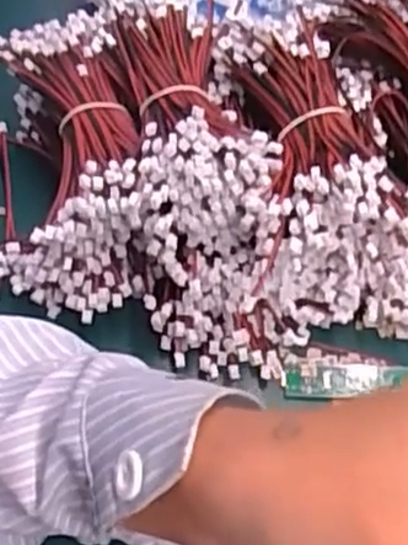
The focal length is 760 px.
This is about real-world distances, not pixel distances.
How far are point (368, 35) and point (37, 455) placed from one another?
0.332 meters

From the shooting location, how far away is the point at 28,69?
0.447 metres

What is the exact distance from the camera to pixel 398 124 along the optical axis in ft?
1.582

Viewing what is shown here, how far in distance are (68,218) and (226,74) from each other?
0.135 m

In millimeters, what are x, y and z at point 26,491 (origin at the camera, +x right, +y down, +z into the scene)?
(-61, 74, 274)

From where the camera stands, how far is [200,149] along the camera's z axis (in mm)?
383

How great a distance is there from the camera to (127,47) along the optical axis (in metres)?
0.442

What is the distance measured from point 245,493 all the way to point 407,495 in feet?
0.129

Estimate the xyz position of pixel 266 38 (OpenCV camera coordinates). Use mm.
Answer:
(37, -137, 433)

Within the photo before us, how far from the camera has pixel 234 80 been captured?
0.447 metres

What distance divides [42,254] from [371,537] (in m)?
0.286

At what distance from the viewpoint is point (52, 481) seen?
264 millimetres

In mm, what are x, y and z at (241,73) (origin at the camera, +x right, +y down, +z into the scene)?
(22, -118, 438)

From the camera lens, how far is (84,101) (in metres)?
0.441

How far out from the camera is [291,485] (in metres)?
0.190

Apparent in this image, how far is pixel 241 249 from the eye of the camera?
1.360 ft
